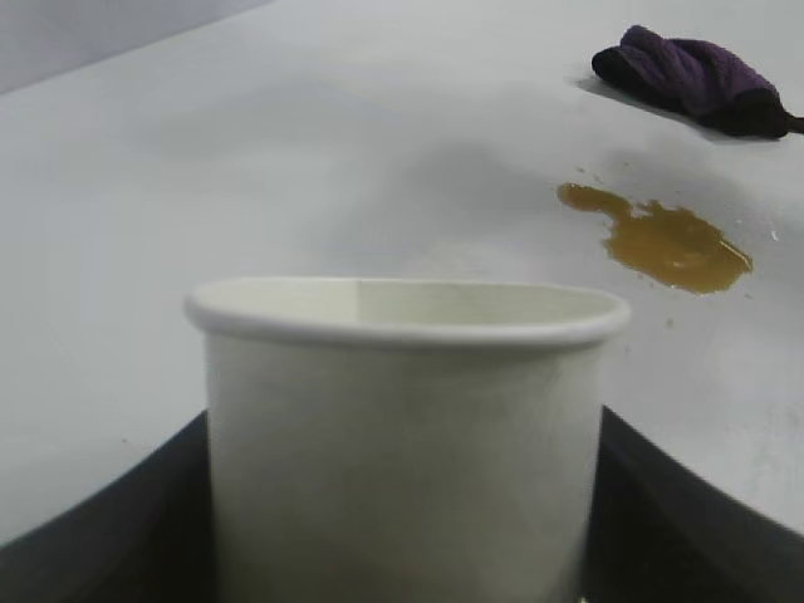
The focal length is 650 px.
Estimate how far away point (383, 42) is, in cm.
42.0
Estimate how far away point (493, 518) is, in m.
0.076
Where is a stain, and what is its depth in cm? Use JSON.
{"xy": [671, 245], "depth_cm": 28.1}
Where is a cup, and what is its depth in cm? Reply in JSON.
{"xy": [403, 426], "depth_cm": 7.1}
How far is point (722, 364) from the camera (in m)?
0.228
